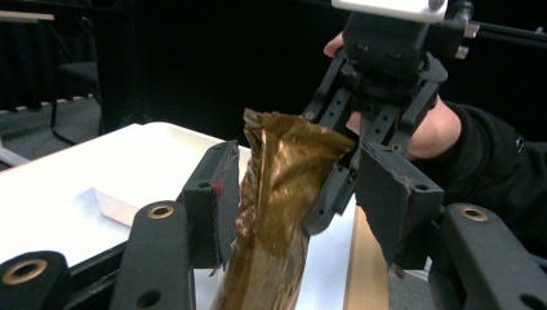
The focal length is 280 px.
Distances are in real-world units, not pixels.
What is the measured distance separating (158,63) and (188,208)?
122.7cm

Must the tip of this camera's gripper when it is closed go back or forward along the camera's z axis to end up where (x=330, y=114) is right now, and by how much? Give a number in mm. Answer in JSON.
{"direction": "forward", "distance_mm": 82}

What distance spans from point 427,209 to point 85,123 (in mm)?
2327

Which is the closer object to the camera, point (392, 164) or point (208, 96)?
point (392, 164)

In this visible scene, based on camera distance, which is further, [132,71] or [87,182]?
[132,71]

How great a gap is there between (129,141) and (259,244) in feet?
1.135

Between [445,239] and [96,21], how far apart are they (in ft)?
5.090

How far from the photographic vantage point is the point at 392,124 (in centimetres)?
17.7

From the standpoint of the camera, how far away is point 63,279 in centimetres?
5.4

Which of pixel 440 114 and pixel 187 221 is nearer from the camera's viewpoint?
pixel 187 221

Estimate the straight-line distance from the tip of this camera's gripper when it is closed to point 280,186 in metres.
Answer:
0.020

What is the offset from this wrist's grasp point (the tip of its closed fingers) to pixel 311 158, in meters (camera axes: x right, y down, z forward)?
(0.010, -0.006, 0.032)

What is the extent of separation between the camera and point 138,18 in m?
1.123

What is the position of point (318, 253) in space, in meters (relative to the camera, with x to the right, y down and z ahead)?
(0.059, 0.132, 0.374)

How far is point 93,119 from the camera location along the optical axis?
202.2 centimetres

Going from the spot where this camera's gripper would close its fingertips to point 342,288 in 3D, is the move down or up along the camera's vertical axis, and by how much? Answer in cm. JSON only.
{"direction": "down", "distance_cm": 15.1}

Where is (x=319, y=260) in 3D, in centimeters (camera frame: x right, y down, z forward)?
(5.9, 13.6, 36.4)

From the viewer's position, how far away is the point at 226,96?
1021 mm

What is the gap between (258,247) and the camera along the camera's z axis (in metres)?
0.112

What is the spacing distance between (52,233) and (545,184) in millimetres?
531

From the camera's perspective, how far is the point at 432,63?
18.8 cm

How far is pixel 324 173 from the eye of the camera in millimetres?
156

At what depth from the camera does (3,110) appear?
1874 mm

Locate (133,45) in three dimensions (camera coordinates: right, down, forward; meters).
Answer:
(-0.609, -0.475, 1.209)

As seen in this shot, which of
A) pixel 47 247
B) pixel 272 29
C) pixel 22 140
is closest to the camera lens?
pixel 47 247

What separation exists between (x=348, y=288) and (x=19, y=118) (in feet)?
7.882

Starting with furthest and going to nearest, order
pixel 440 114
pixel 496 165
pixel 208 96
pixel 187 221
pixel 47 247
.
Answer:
1. pixel 208 96
2. pixel 47 247
3. pixel 496 165
4. pixel 440 114
5. pixel 187 221
